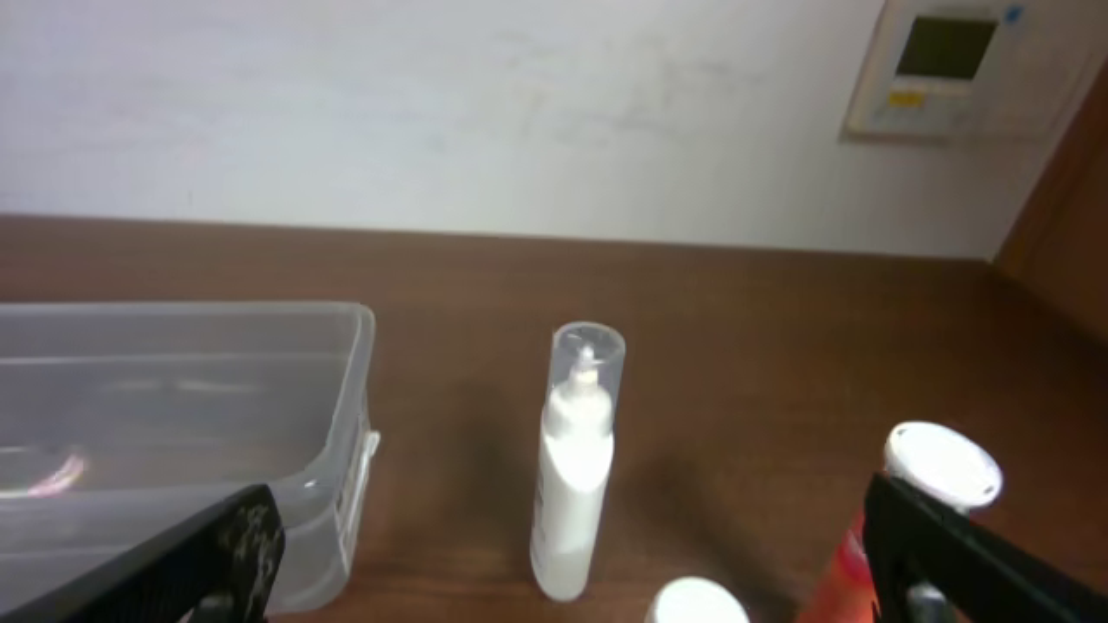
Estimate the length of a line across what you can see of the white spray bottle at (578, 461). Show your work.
True size ≈ 3.0 cm
Edges: (538, 458), (609, 465)
Size in pixels = sqrt((609 - 538)^2 + (465 - 458)^2) = 71 px
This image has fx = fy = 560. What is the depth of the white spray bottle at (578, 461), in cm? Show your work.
Depth = focal length * true size / size in pixels = 560 * 3.0 / 71 = 23.7 cm
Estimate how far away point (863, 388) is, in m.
0.44
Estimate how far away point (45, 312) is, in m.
0.29
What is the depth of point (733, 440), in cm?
38.2
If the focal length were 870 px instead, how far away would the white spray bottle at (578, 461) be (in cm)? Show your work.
Depth = focal length * true size / size in pixels = 870 * 3.0 / 71 = 36.8 cm
